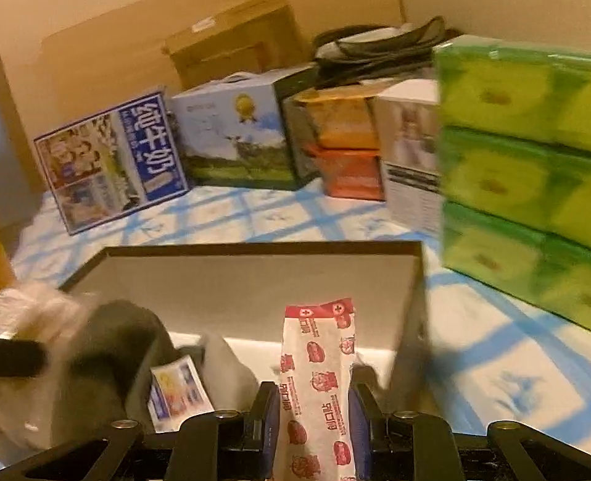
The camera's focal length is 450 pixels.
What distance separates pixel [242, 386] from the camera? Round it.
It's 36 centimeters away.
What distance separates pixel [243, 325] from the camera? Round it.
It's 46 centimeters away.
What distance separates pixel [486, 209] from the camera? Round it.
It's 44 centimeters away.
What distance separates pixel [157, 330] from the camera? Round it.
It's 37 centimeters away.
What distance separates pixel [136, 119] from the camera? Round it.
It's 87 centimeters away.
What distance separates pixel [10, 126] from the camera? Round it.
It's 154 centimeters away.
